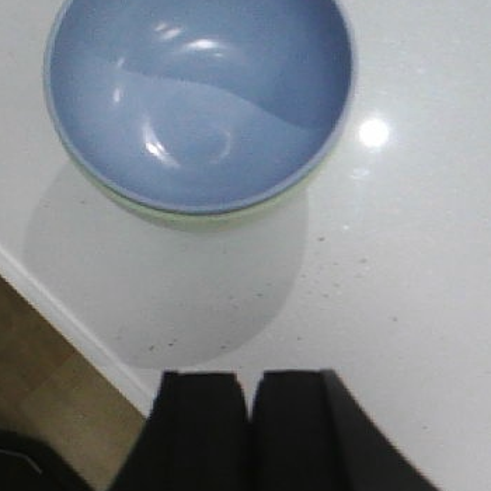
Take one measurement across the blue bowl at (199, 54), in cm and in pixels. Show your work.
Real size ≈ 13.3 cm
Edge pixels: (45, 72), (351, 72)
Size in the image = 351 - 45 = 306 px
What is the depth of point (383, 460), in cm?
8.7
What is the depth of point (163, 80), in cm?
34.8
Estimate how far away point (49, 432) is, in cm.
101.8
